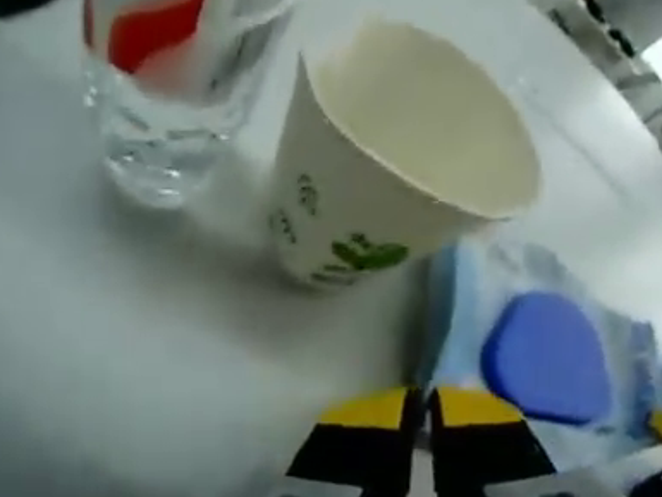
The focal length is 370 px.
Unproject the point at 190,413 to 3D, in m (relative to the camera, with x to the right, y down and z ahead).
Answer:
(-0.048, 0.052, 0.103)

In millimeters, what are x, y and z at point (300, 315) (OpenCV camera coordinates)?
(-12, 24, 133)

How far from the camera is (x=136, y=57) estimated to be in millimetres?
60

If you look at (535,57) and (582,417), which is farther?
(535,57)

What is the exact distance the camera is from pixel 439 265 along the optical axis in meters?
0.163

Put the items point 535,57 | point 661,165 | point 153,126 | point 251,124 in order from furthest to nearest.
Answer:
point 661,165 → point 535,57 → point 251,124 → point 153,126

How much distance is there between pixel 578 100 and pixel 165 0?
566 mm

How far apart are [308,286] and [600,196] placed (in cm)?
33.9

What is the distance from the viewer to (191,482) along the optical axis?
93mm

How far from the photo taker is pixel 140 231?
4.71 inches

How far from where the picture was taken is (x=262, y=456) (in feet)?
0.348

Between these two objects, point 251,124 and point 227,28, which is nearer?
point 227,28

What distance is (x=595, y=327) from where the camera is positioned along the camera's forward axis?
0.614 ft

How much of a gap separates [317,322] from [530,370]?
0.101m

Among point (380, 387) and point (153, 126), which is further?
point (380, 387)

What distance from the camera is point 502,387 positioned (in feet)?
0.447

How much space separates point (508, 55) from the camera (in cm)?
34.5

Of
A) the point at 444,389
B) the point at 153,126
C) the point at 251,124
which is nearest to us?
the point at 153,126

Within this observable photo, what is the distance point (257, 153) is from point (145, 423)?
114 mm

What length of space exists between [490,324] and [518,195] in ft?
0.297

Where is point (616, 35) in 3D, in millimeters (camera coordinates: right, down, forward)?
(2504, -2005, 2152)

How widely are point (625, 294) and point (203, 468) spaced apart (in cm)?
34.0

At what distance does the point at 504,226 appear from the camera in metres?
0.204
